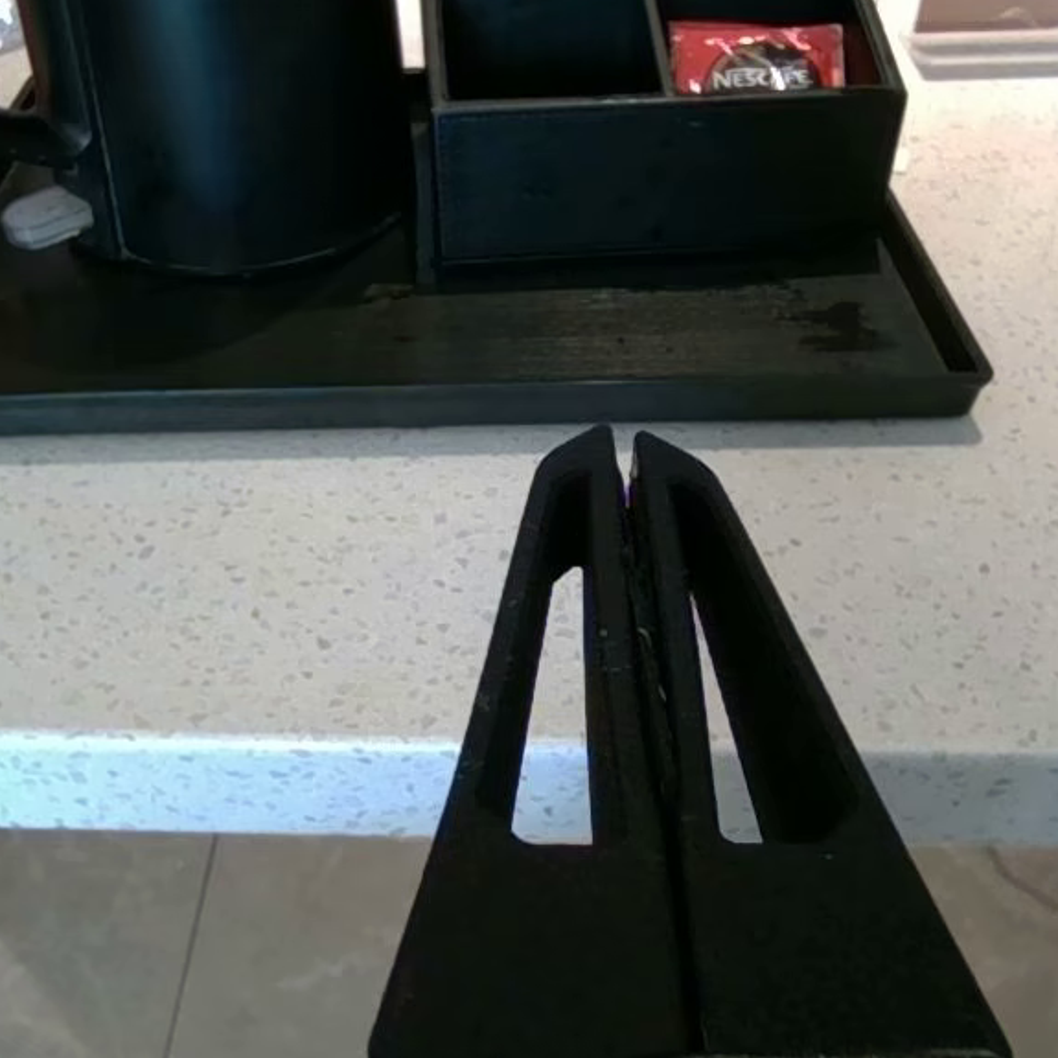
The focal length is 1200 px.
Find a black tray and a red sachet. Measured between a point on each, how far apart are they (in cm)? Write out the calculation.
Black tray: at (24, 339), depth ≈ 40.3 cm
Red sachet: at (735, 57), depth ≈ 45.1 cm
Gap across the image ≈ 27.3 cm
Depth gap = 45.1 - 40.3 = 4.8 cm
Straight-line distance = √(gap across the image² + depth gap²) = √(27.3² + 4.8²) = 27.7 cm
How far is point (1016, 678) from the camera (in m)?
0.300
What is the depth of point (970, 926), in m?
1.164
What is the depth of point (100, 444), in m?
0.372
